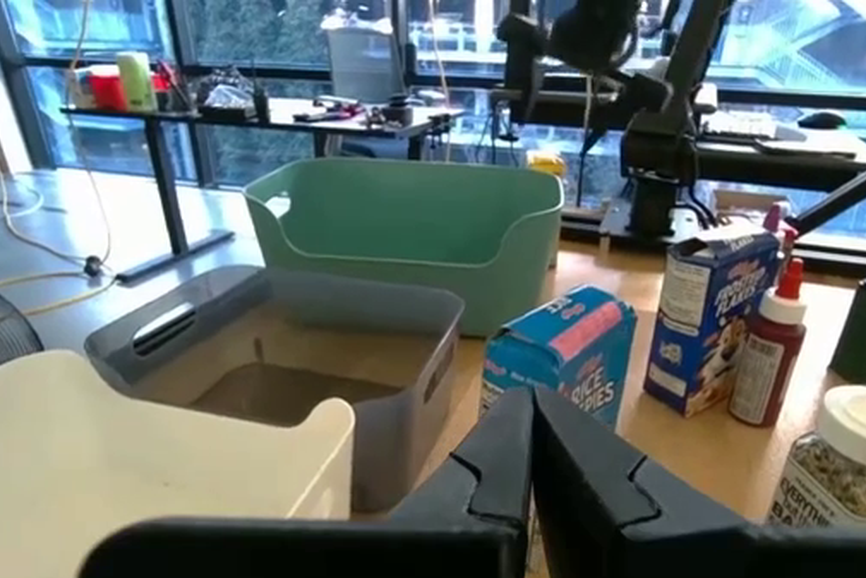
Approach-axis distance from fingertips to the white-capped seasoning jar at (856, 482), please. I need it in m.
0.089 m
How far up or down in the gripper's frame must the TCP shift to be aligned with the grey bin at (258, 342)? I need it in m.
0.114 m down
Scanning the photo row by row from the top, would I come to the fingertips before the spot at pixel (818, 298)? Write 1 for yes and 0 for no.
0
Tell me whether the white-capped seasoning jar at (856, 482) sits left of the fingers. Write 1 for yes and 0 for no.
0
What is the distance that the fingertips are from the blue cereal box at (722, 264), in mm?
289 mm
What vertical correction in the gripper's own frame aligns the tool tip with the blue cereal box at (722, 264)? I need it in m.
0.035 m down
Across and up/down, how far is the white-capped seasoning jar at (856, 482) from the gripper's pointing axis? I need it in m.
0.143 m right; 0.084 m down
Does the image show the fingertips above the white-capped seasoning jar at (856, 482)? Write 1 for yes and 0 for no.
1
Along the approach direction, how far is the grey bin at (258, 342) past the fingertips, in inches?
12.1 in
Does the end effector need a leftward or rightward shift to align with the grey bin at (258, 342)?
Left
